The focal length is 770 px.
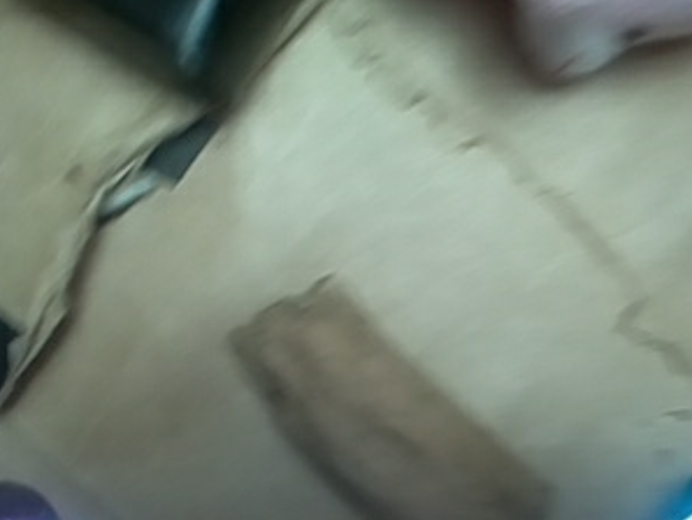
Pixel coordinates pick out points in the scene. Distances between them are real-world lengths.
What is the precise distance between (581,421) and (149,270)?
0.079m

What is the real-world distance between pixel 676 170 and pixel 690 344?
0.100 feet

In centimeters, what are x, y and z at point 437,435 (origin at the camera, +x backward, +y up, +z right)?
(-12.1, -2.8, 1.5)

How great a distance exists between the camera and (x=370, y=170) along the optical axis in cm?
13.4

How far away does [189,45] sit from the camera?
0.109 m

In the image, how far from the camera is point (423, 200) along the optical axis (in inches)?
5.25

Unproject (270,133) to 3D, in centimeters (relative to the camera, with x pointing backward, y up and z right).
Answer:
(-13.4, 2.2, -1.3)

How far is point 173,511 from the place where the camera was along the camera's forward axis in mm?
130

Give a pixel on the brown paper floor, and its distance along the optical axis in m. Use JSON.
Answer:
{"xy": [560, 230], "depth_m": 0.133}

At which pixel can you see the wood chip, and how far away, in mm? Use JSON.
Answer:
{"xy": [384, 442], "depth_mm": 118}

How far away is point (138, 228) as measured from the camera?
13.2cm

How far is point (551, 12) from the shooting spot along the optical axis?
4.00 inches

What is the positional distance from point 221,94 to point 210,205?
2.1 cm

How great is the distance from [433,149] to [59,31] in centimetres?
6.9

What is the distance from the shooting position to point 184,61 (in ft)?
0.360

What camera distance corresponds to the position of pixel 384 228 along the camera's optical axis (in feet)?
0.437
